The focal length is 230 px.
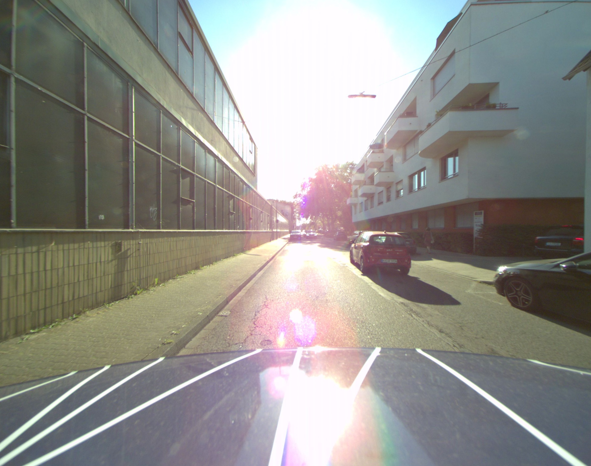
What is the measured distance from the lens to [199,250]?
8193mm

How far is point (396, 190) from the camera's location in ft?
72.9

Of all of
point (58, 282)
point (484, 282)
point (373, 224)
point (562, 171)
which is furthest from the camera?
point (373, 224)

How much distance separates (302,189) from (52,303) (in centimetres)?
7038

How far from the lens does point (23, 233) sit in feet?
10.1

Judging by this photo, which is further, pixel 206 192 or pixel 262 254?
pixel 262 254

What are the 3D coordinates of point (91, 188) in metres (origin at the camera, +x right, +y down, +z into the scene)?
(-3.62, -0.79, 4.20)

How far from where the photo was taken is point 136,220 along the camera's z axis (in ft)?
17.0

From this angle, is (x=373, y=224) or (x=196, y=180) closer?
(x=196, y=180)

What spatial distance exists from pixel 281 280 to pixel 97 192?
5265 mm

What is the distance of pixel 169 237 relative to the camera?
20.5ft

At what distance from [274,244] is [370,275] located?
57.8 feet

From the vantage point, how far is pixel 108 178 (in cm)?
443

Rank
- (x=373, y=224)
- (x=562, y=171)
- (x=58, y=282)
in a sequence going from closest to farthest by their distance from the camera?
(x=58, y=282)
(x=562, y=171)
(x=373, y=224)

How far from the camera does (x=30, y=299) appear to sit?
3.06 meters

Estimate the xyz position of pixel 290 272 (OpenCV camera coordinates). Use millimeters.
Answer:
(-201, 1569, 9202)

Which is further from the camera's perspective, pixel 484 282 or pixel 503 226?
pixel 503 226

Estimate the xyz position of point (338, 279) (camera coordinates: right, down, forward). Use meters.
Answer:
(1.59, 1.70, 8.35)

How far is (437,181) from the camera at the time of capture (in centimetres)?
1485

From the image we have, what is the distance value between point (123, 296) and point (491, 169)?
627 inches

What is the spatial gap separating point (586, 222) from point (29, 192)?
505 inches

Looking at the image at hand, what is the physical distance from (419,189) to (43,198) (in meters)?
19.8

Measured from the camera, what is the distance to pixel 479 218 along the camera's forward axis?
1273 centimetres
